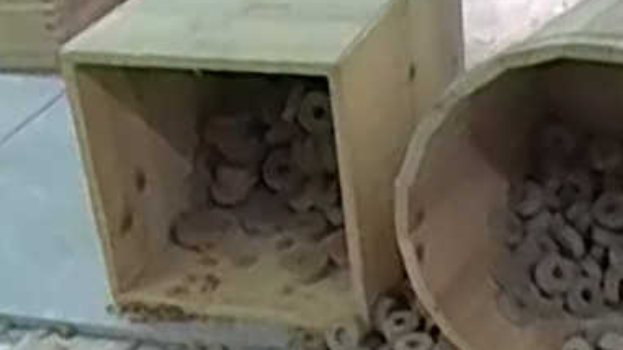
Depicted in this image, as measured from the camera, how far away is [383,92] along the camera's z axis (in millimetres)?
780

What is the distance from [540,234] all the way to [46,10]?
2.325ft

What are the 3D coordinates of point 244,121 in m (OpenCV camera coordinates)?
(-0.051, -0.040, 0.906)

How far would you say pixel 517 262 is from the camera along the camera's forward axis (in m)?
0.78

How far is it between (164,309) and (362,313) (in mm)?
147

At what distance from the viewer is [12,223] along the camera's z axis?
985 mm

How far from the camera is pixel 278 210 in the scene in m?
0.94

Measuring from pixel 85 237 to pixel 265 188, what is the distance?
0.513 ft

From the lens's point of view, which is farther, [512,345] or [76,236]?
[76,236]

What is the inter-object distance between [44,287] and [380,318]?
0.29 meters

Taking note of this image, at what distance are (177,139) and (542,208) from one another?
0.915 feet

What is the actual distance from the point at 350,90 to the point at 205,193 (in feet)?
0.79

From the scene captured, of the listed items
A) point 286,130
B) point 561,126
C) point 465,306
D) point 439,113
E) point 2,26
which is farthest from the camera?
point 2,26

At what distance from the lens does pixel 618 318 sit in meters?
0.75

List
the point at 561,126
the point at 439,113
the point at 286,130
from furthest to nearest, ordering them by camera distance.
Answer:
the point at 286,130 → the point at 561,126 → the point at 439,113

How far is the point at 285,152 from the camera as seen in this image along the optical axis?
3.071 ft

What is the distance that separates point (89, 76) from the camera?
792mm

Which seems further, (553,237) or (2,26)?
(2,26)

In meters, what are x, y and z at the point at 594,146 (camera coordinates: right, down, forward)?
(0.197, -0.020, 0.821)

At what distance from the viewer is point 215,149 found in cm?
91.4

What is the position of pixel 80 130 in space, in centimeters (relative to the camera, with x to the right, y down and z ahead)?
(-15.4, -3.0, 80.9)

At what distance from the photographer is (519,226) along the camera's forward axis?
2.613 ft

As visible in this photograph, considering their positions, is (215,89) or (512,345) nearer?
(512,345)
